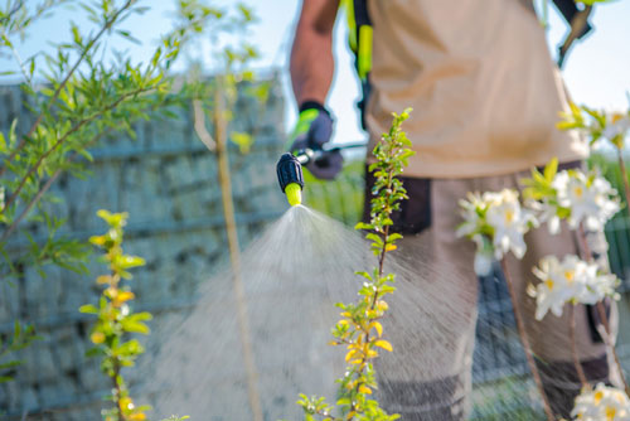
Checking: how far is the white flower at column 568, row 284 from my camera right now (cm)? 145.1 cm
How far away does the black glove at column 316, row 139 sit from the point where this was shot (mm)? 1748 mm
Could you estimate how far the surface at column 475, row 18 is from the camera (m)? 1.621 m
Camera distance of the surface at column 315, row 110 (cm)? 178.7 cm
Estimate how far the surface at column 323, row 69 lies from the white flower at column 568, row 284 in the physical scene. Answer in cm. 68.1 cm
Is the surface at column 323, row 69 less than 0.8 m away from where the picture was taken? no
